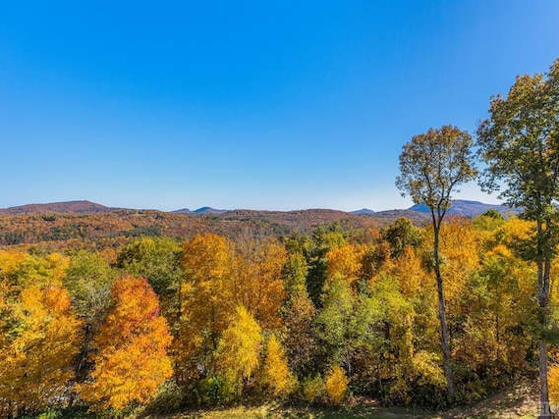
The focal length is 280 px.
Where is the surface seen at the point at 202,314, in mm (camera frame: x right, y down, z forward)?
(-6147, 8474, 22223)

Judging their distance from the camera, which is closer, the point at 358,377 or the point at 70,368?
the point at 358,377

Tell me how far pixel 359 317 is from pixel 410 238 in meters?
23.7

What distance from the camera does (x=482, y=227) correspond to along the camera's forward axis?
148ft

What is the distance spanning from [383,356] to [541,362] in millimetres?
9961

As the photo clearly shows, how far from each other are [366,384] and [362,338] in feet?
14.5

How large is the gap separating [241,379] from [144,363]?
282 inches

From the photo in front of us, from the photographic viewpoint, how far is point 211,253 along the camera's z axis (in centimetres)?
2255

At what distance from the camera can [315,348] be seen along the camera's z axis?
2194 centimetres

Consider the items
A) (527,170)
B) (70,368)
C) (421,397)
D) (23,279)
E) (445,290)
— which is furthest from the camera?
(23,279)

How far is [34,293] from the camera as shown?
2337 centimetres

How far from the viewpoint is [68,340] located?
21.6 metres

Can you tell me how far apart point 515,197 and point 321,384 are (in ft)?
55.8

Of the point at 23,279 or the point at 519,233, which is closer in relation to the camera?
the point at 519,233

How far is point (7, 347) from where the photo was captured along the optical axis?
63.2 ft

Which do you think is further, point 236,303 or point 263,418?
point 236,303

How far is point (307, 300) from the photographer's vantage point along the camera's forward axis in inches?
1010

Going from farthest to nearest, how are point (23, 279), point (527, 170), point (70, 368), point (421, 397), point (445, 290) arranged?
point (23, 279) → point (70, 368) → point (445, 290) → point (421, 397) → point (527, 170)

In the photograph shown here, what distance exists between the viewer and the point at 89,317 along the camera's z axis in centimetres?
2340

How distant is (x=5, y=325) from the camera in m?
19.8

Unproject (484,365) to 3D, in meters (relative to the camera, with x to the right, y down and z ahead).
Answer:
(14.58, 11.10, 19.26)

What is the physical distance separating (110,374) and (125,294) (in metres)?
4.77

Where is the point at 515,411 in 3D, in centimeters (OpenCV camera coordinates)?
(1271, 1092, 1460)
